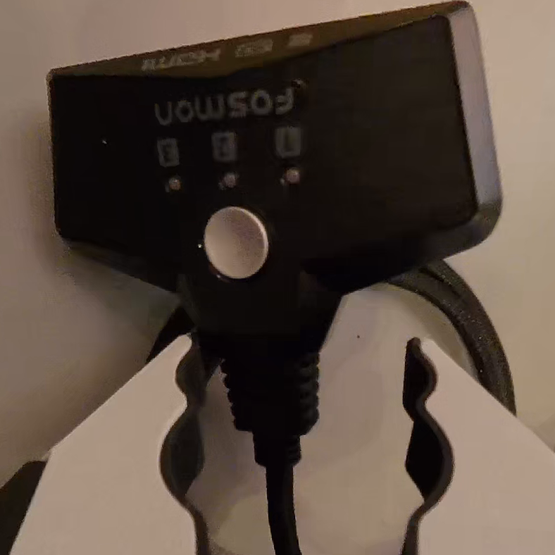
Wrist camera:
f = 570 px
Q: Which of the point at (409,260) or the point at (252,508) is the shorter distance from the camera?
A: the point at (409,260)
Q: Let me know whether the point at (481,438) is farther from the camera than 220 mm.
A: no
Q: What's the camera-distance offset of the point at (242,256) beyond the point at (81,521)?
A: 45 mm
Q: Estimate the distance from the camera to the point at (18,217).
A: 150 mm
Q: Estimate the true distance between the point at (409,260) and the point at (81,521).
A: 76 mm
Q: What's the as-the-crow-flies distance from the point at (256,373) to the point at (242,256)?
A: 27 mm
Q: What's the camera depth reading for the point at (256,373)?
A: 129 mm
